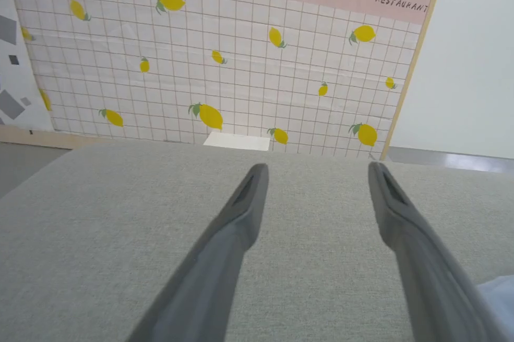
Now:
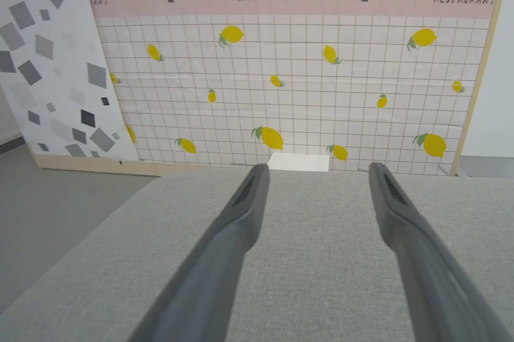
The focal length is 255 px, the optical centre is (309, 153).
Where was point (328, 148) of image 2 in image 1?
[269, 131]
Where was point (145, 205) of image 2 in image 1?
[61, 175]
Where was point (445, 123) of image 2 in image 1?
[377, 116]
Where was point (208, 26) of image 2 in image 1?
out of view
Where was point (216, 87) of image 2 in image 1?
[150, 56]
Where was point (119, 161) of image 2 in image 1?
[29, 131]
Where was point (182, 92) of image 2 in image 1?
[110, 58]
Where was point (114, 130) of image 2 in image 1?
[23, 94]
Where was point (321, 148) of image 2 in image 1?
[262, 131]
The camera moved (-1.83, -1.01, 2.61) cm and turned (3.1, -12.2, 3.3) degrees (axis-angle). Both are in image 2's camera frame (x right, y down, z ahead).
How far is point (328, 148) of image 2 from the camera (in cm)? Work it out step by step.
Match in image 1: (269, 131)
Lens distortion: small
Without the rotation = (269, 131) rotated by (-3.1, 12.2, -3.3) degrees = (323, 146)
Shift in x = 323 − 328 = -5 px, too small to triangulate
Depth ≈ 95.1 cm
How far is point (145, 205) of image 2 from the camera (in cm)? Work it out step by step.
Match in image 1: (61, 175)
Lens distortion: too large to triangulate
Depth ≈ 37.3 cm
